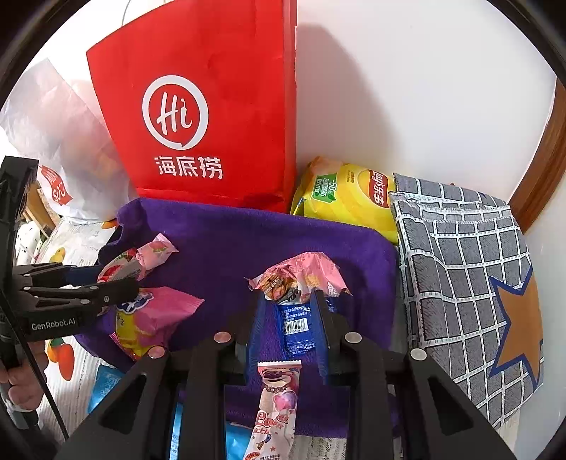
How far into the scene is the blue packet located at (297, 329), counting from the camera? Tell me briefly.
Looks like 18 cm.

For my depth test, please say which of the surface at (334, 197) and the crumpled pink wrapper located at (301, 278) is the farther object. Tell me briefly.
I'd go with the surface at (334, 197).

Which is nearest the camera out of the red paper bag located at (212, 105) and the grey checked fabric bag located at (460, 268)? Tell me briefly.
It's the red paper bag.

